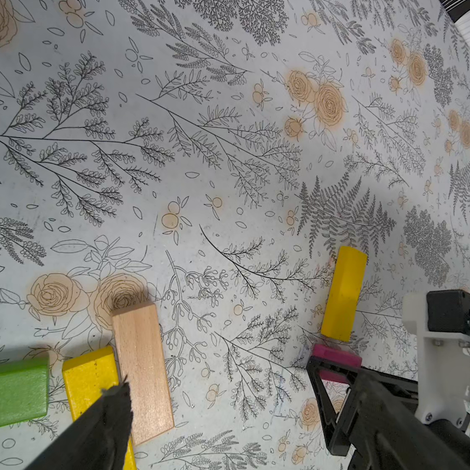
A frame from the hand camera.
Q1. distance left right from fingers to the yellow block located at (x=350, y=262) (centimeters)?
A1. 11.8 centimeters right

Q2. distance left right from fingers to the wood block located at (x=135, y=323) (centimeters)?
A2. 7.1 centimeters left

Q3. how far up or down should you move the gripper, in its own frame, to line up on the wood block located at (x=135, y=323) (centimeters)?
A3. 5.2 centimeters down

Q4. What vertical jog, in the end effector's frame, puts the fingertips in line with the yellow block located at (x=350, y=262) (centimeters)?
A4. 7.1 centimeters down

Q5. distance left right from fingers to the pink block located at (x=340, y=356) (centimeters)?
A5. 10.4 centimeters right

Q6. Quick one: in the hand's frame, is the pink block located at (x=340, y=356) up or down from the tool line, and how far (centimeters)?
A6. 14.7 centimeters down

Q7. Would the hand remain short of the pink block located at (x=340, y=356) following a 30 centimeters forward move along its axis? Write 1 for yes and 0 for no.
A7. 0

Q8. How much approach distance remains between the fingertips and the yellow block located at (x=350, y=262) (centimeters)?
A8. Roughly 19.2 centimeters

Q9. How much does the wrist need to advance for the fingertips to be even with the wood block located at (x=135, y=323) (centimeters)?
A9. Roughly 8.7 centimeters

